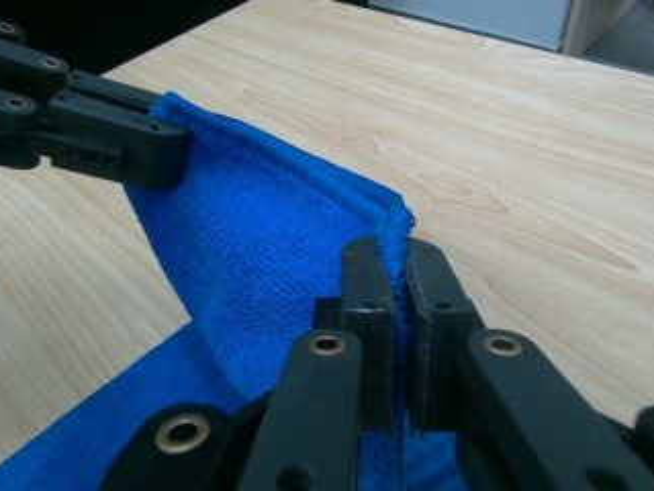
Relative to the camera, the towel at (264,236) sits at a depth of 11.5 centimeters.
The estimated distance from the towel at (264,236) to the spot at pixel (39,107) is 8.2 centimeters.
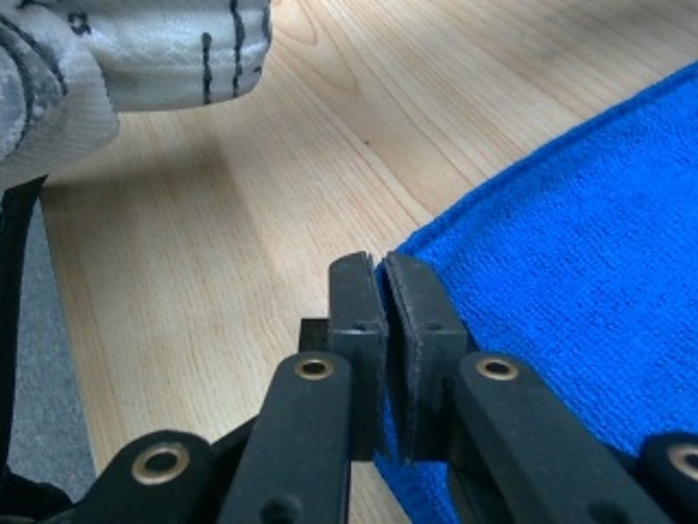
Relative to the camera, the spot at pixel (73,463) sits at a depth of 75.2 centimeters.
The estimated distance from the spot at pixel (258,217) to the cloth at (638,219) is 11.9 centimeters.
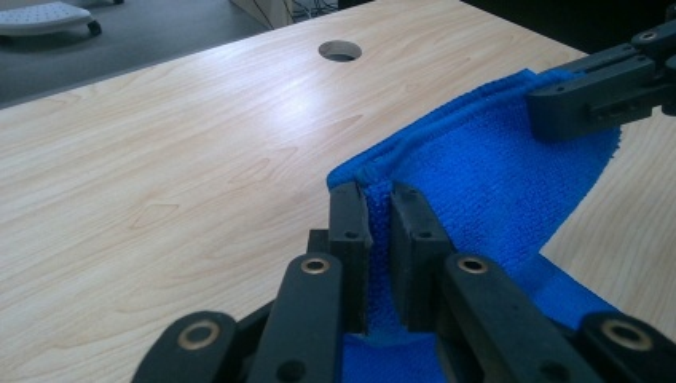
Relative to the camera, the spot at pixel (504,184) sits at a depth of 13.8 centimeters.
The estimated distance from the spot at pixel (158,71) to the towel at (479,174) is 33.9 centimeters.
